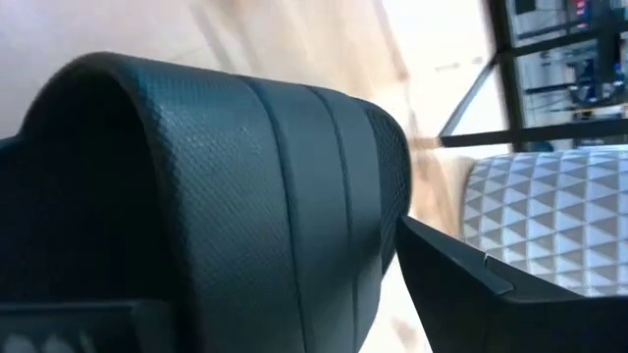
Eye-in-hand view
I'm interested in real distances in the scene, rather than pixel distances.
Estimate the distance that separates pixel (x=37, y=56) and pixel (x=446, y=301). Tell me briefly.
Around 12.0 cm.
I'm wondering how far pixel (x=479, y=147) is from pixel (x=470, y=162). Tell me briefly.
2.9 cm or so.
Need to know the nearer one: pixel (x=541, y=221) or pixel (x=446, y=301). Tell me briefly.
Pixel (x=446, y=301) is nearer.
